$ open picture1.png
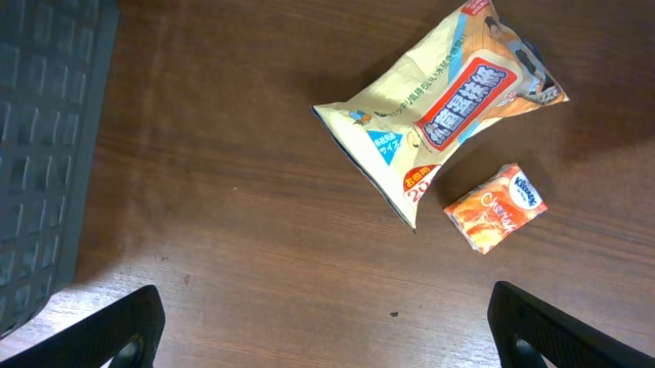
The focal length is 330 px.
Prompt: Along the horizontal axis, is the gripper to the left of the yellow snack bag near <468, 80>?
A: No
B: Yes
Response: B

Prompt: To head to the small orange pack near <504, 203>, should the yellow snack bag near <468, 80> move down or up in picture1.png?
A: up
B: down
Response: B

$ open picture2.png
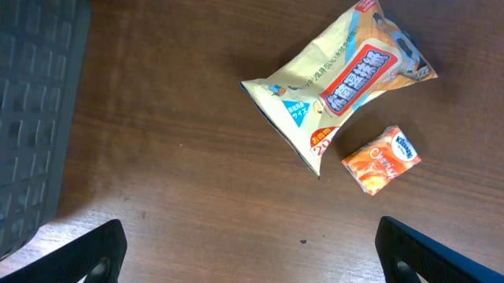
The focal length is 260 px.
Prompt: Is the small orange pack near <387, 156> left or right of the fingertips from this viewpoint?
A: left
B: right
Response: B

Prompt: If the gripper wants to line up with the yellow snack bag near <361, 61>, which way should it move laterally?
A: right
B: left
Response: A

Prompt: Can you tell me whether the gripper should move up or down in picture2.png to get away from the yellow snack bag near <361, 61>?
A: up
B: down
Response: B

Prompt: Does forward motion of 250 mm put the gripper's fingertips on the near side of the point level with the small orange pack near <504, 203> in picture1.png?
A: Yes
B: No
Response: B

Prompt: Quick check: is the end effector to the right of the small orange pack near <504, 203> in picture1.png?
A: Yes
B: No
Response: B

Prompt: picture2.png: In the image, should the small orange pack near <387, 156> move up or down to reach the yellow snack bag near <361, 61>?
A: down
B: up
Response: B

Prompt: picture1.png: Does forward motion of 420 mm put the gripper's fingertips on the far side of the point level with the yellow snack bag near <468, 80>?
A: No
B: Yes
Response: B

